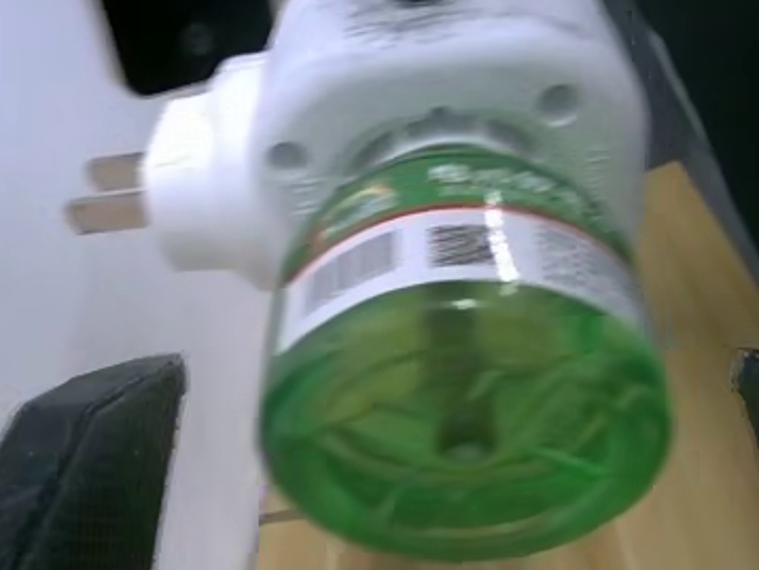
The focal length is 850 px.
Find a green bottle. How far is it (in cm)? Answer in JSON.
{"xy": [463, 289], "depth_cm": 8.0}
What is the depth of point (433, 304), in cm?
8.0
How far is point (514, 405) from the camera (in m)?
0.089
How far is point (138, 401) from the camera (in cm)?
8.5
